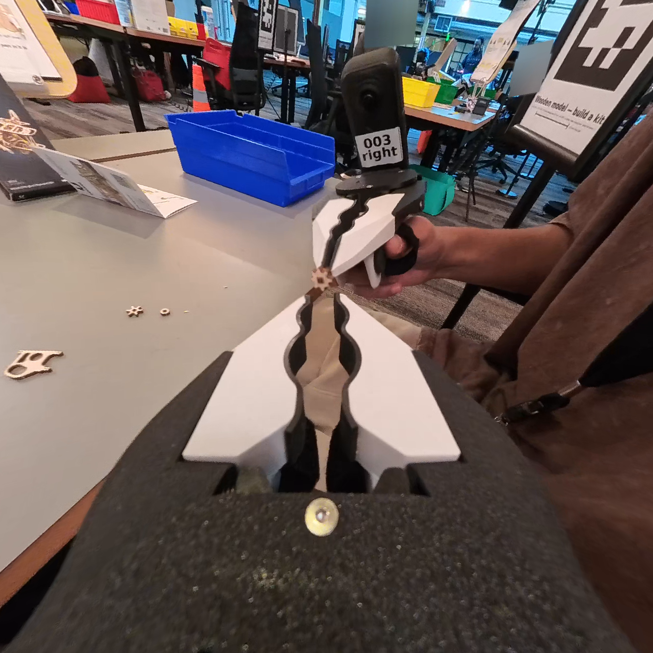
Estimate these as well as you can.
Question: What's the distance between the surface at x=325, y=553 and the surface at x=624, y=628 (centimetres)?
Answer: 18.5 centimetres

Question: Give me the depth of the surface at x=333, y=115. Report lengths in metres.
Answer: 1.907 metres

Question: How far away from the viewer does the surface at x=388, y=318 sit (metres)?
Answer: 0.431 metres

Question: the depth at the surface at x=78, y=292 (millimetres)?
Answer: 311 millimetres

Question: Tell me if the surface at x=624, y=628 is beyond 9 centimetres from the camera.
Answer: yes

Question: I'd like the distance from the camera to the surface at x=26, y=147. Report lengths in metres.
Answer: 0.423 metres

